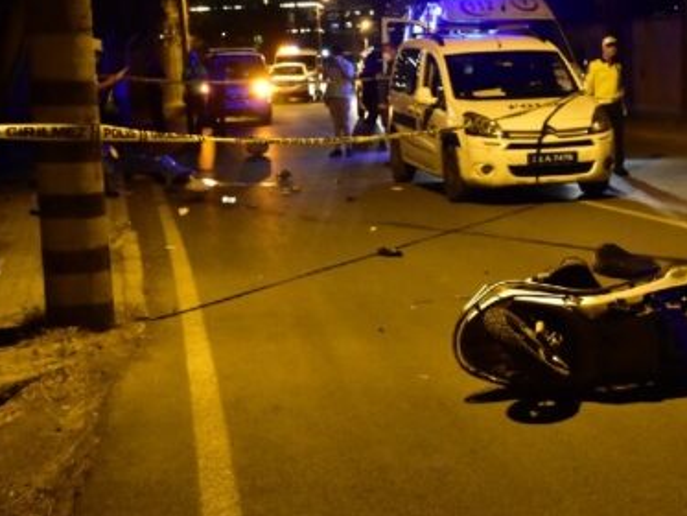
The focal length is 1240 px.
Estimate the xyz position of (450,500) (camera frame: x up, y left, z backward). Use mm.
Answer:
(-985, -434, -5019)

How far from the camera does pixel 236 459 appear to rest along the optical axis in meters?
5.68

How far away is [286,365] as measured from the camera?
7395 mm

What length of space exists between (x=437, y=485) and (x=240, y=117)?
28921 millimetres

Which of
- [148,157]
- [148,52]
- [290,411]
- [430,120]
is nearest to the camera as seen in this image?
[290,411]

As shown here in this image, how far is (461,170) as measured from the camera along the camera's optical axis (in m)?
14.6

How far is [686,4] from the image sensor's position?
2700cm

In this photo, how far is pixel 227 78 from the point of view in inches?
1336

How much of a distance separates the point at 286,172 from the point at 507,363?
11820 mm

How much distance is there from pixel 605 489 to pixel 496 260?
567 cm

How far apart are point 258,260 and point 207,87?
56.8 ft

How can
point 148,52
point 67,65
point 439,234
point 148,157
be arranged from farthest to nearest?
point 148,52 > point 148,157 > point 439,234 > point 67,65

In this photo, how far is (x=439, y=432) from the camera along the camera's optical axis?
595cm

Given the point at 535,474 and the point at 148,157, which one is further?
the point at 148,157

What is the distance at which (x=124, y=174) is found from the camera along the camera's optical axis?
19.8 metres

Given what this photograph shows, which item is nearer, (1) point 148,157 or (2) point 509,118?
(2) point 509,118

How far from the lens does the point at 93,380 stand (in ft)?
23.5

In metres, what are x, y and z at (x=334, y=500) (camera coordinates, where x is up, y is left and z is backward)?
(-0.99, 0.04, -5.09)

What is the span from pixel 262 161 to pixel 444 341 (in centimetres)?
1490

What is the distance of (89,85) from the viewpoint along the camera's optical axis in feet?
26.1

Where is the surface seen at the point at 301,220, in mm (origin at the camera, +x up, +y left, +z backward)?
(426, 475, -14057)

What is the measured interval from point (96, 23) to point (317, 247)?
28575mm

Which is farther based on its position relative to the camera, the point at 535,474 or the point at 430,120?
the point at 430,120
